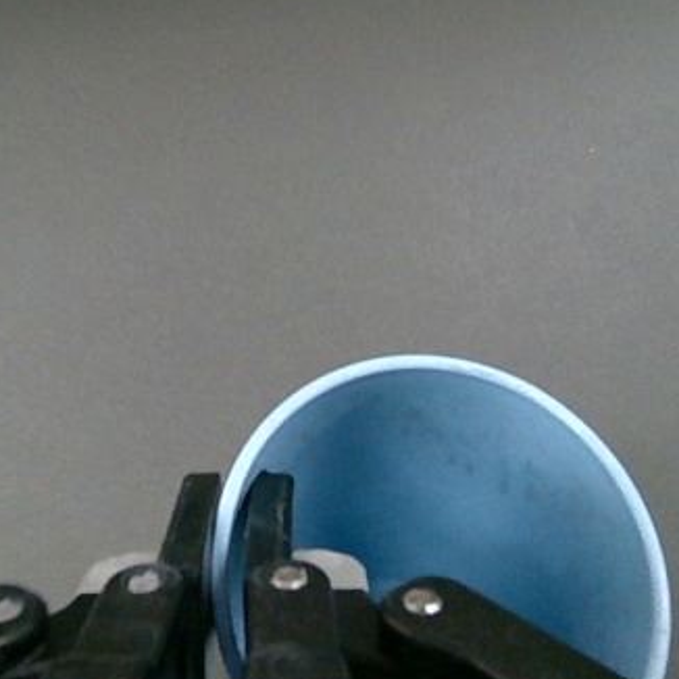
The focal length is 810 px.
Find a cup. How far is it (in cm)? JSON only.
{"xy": [438, 467], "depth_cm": 18.3}
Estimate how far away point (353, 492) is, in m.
0.190
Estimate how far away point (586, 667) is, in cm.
9.8
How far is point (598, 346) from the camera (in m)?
0.317
